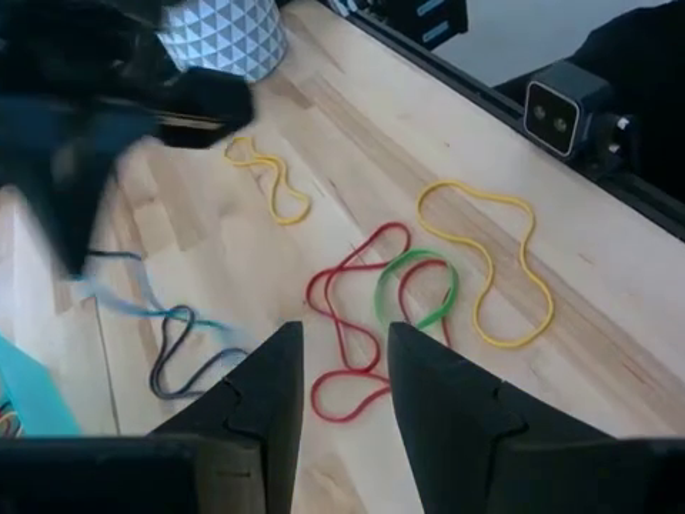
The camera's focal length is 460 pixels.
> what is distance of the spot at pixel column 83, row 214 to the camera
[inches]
7.6 inches.
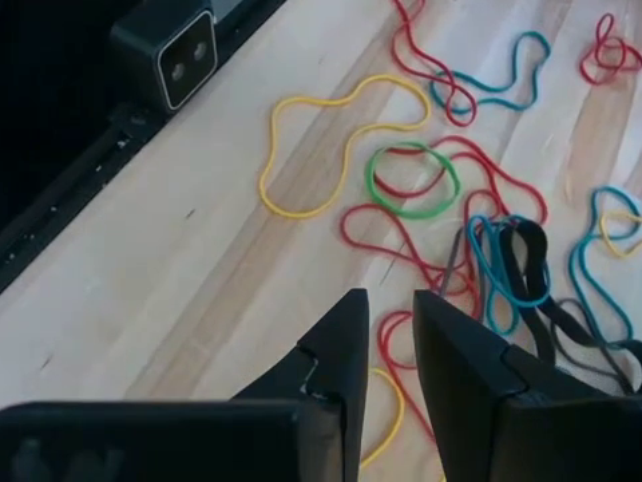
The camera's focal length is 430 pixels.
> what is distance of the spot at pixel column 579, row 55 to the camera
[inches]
14.0 inches.
